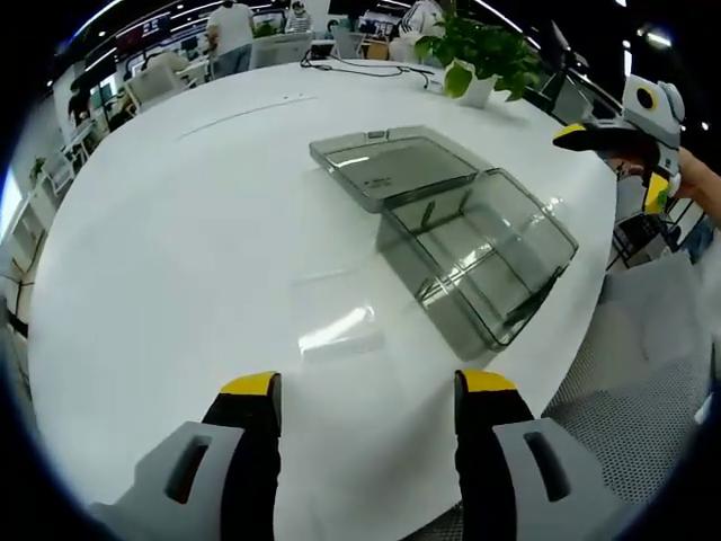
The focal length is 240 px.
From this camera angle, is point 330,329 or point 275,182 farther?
point 275,182

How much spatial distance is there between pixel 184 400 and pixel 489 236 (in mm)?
285

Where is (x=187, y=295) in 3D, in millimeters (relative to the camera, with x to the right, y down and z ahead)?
(-135, 20, 142)

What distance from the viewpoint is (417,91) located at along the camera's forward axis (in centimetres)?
48.1

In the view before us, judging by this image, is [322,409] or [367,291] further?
[367,291]

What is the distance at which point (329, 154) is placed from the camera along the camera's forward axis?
0.205 m

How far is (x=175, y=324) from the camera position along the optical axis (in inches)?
5.07

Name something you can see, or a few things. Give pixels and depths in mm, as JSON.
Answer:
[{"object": "box", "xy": [472, 242], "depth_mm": 198}]

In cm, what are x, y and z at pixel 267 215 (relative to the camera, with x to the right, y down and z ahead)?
(-8.5, -4.6, 19.0)

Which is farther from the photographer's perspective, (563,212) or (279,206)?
(563,212)

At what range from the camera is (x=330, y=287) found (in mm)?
161

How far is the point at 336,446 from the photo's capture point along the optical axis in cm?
10.6

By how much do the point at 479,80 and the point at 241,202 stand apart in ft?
2.055

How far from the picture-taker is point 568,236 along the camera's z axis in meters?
0.163

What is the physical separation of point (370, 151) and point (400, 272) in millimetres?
135

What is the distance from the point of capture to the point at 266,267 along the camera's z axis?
16.3cm

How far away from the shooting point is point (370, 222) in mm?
198

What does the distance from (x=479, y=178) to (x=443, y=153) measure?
70 millimetres
